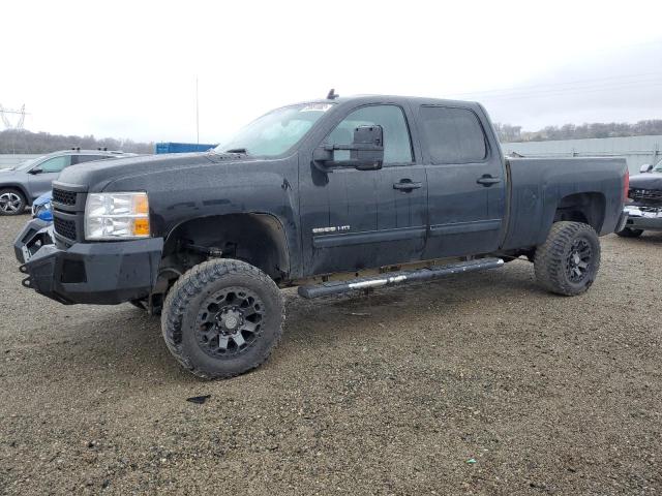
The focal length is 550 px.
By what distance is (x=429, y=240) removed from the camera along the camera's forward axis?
471cm

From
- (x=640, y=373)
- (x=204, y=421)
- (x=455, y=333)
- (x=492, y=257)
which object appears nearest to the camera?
(x=204, y=421)

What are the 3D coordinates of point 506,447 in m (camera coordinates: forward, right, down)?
(2.87, 0.92, 1.05)

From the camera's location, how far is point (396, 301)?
18.8 feet

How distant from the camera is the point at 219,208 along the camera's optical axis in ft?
12.1

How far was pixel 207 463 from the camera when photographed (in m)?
2.71

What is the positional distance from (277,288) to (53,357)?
1.80m

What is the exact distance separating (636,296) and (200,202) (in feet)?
15.8

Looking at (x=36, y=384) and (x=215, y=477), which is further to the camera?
(x=36, y=384)

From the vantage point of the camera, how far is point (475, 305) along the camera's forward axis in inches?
218

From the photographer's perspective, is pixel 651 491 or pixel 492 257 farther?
pixel 492 257

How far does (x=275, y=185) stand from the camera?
12.7 ft

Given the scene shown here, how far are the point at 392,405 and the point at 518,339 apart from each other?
5.56ft

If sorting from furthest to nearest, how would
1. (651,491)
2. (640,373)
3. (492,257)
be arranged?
1. (492,257)
2. (640,373)
3. (651,491)

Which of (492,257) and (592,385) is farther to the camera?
(492,257)

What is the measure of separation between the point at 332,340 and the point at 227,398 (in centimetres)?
128

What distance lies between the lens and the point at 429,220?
15.3ft

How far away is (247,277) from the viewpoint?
12.2ft

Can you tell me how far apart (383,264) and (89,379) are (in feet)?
7.73

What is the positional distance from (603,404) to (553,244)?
2552mm

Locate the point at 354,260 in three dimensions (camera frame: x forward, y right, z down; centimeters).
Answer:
(436, 18, 10)

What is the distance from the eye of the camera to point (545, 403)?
11.1 feet

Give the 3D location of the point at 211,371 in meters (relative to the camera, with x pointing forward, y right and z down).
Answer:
(3.64, -0.79, 0.82)
